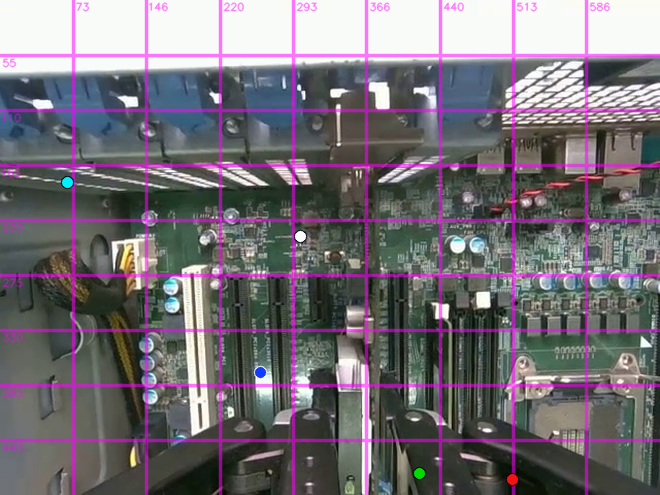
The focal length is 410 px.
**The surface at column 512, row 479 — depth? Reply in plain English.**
The surface at column 512, row 479 sits about 0.091 m away.

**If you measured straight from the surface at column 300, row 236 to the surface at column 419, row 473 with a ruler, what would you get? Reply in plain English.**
My estimate is 0.144 m.

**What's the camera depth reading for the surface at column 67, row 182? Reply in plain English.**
0.138 m from the camera.

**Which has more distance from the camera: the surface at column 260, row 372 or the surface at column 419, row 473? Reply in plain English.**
The more distant is the surface at column 260, row 372.

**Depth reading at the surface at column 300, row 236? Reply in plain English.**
0.208 m from the camera.

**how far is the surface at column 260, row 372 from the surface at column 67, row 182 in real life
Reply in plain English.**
It's about 0.127 m.

